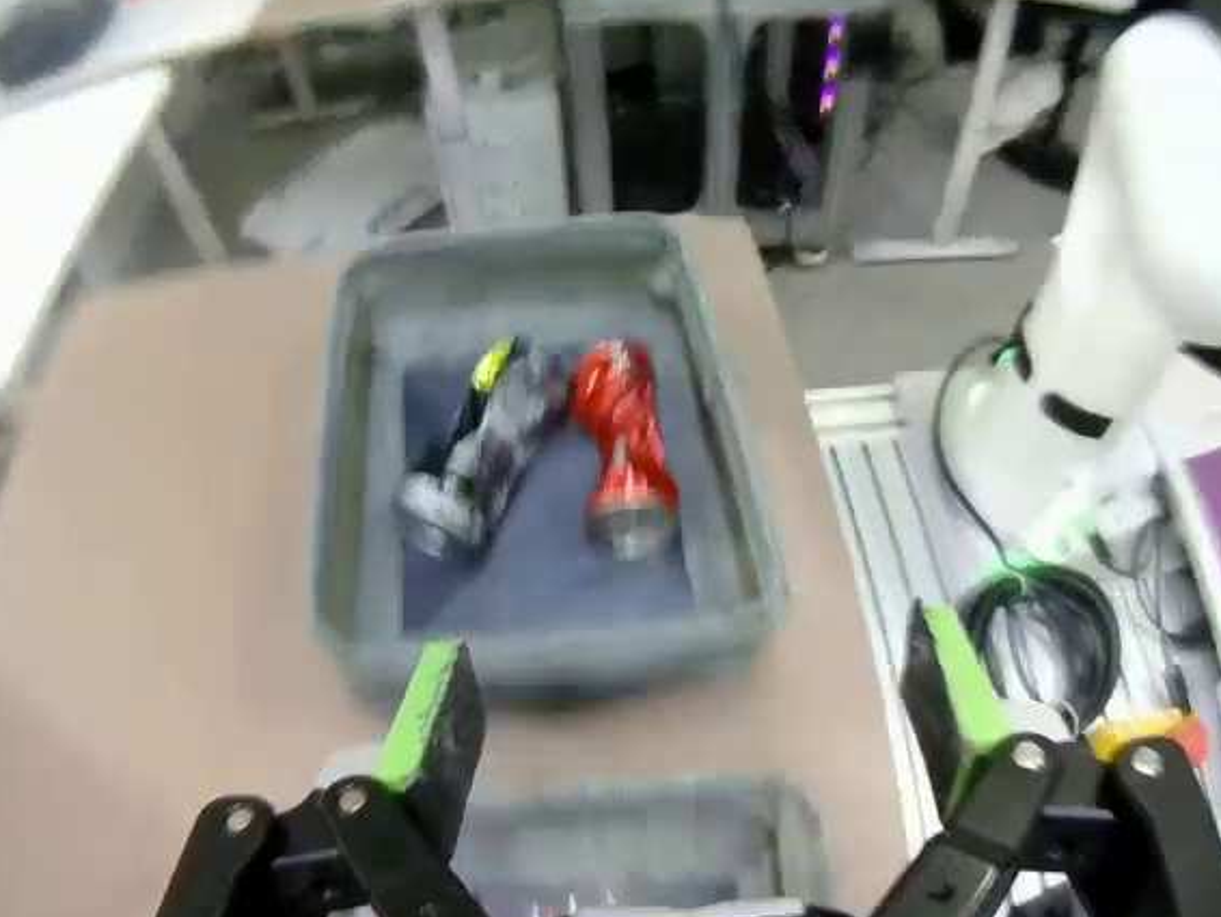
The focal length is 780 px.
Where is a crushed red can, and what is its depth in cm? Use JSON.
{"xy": [633, 508], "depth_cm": 40.4}
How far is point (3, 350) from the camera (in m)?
0.600
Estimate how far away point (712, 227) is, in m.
0.608
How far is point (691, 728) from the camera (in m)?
0.386
